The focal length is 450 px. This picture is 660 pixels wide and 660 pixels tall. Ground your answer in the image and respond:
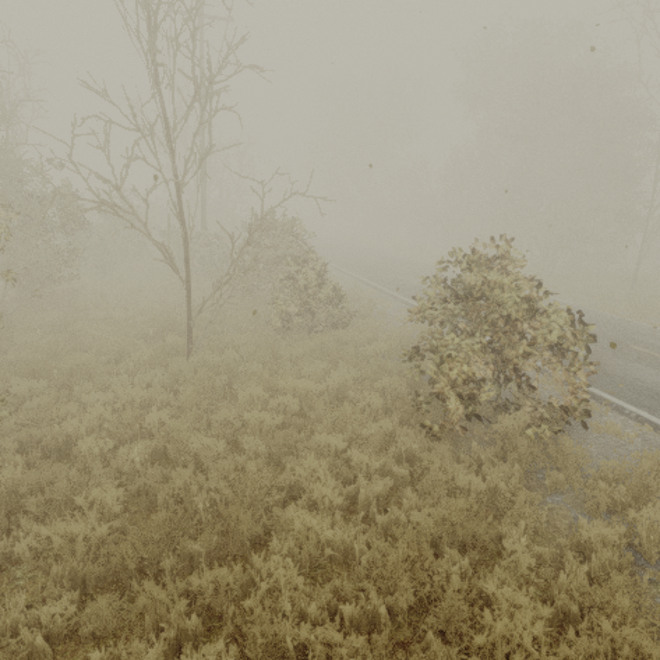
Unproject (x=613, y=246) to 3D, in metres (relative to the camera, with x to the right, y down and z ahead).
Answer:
(17.08, -5.15, 26.63)

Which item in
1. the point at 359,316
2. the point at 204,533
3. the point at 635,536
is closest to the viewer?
the point at 204,533

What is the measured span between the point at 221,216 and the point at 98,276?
16.1 m

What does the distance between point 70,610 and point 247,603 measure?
1583 millimetres

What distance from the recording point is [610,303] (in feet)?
66.9

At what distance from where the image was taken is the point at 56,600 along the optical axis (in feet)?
14.9

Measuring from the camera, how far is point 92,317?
13.1m

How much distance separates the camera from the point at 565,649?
384 cm

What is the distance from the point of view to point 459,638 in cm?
458

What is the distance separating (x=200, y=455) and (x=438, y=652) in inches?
154

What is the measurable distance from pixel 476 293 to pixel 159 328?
857cm

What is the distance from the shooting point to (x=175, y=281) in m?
19.1

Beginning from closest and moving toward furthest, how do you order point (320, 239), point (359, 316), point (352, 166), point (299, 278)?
point (299, 278) < point (359, 316) < point (320, 239) < point (352, 166)

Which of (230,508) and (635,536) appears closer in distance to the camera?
(230,508)

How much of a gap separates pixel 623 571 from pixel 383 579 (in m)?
2.63

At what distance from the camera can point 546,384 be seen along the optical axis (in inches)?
404

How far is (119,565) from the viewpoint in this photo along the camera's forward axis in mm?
4590

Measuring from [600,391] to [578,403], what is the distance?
2288 mm

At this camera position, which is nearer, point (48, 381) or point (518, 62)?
point (48, 381)

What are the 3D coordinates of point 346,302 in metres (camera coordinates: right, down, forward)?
(0.48, -0.87, 12.97)

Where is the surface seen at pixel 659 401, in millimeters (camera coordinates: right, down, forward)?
(6709, 1399, 9335)
